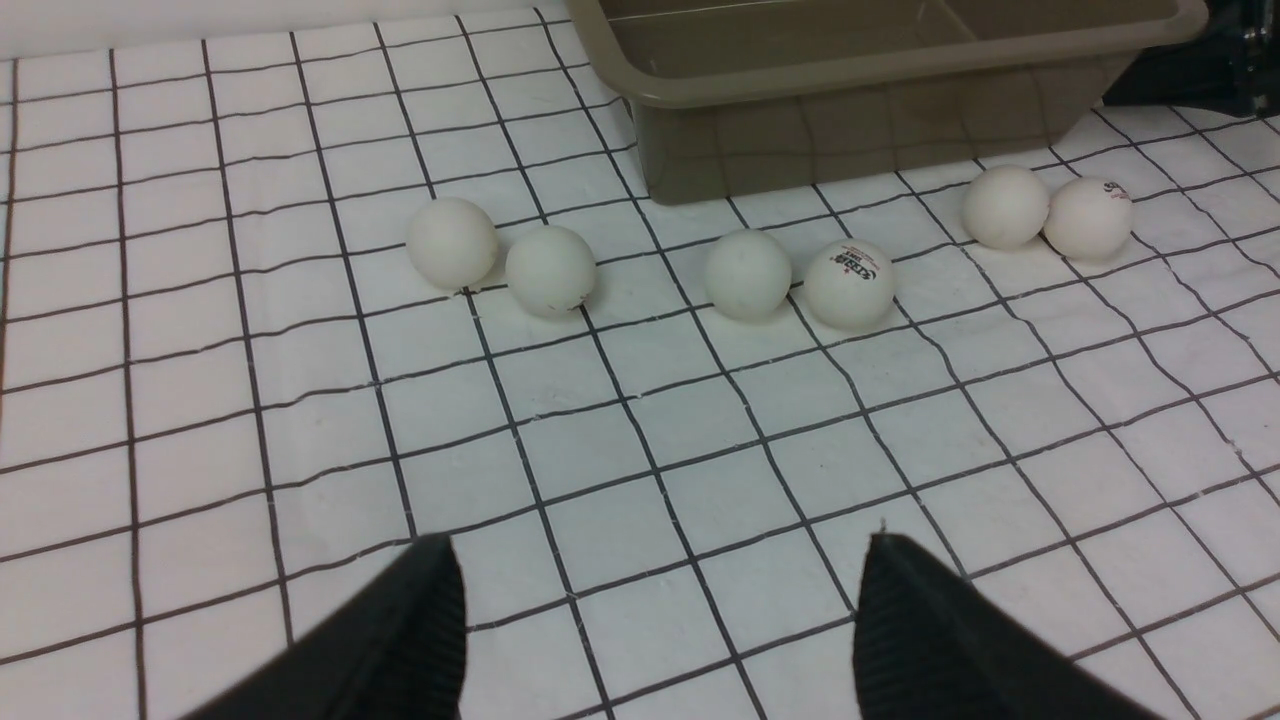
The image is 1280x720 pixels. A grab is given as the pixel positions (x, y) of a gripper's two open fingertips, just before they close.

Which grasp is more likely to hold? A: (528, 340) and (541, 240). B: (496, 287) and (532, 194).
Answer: A

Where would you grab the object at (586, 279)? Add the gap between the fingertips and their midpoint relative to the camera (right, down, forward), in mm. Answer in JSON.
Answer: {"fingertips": [[485, 300], [613, 271]], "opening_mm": 61, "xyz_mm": [-43, -40, 416]}

